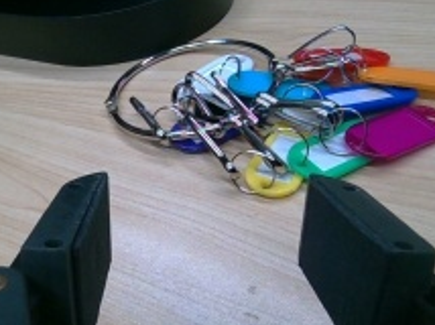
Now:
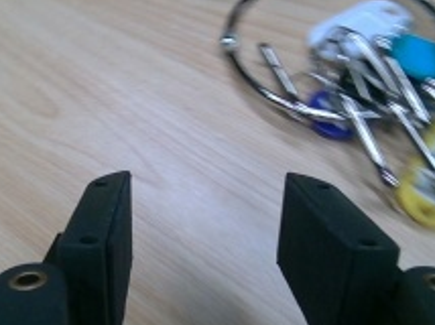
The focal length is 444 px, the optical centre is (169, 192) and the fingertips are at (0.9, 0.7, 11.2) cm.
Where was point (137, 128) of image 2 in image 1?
[40, 177]
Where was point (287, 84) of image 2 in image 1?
[151, 120]
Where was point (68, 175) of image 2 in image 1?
out of view
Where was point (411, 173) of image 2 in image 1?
[254, 162]
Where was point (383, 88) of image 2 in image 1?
[225, 107]
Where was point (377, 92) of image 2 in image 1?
[220, 111]
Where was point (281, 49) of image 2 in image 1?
[155, 102]
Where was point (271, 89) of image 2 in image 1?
[142, 128]
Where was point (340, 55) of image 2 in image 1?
[189, 92]
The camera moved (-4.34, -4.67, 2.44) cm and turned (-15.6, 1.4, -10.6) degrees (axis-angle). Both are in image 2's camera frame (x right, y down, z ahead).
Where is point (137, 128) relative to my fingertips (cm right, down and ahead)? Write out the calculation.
In image 1: (40, 177)
Lens distortion: small
With the camera's turn undone = (40, 177) rotated by (15.6, -1.4, 10.6) degrees = (38, 25)
Disparity in y = 25 - 128 = -103 px
Pixels from centre = 25 - 192 = -167 px
Depth = (focal length * move down - pixels from centre * move ahead) / disparity = (444 * (-4.67) - (-167) * 2.44) / (-103) = (-2073.48 - (-407.48)) / (-103) = -1666 / (-103) = 16.2 cm
Right of the camera = (x - centre x) * depth / focal length = (137 - 169) * 16.2 / 444 = -1.2 cm
Down from the camera = (y - centre y) * depth / focal length = (128 - 192) * 16.2 / 444 = -2.3 cm
Offset = (right, down, depth) - fingertips = (-1.2, -2.3, 16.2) - (0.9, 0.7, 11.2) = (-2.1, -3.0, 5.0) cm
Is that point where the fingertips would close? no
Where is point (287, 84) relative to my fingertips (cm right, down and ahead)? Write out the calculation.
In image 1: (151, 120)
Lens distortion: small
With the camera's turn undone = (151, 120) rotated by (15.6, -1.4, 10.6) degrees = (165, -16)
Disparity in x = 165 - 287 = -122 px
Pixels from centre = 165 - 169 = -4 px
Depth = (focal length * move right - pixels from centre * move ahead) / disparity = (444 * (-4.34) - (-4) * 2.44) / (-122) = (-1926.96 - (-9.76)) / (-122) = -1917.2 / (-122) = 15.7 cm
Right of the camera = (x - centre x) * depth / focal length = (287 - 169) * 15.7 / 444 = 4.2 cm
Down from the camera = (y - centre y) * depth / focal length = (84 - 192) * 15.7 / 444 = -3.8 cm
Offset = (right, down, depth) - fingertips = (4.2, -3.8, 15.7) - (0.9, 0.7, 11.2) = (3.3, -4.5, 4.5) cm
Is that point where the fingertips would close? no
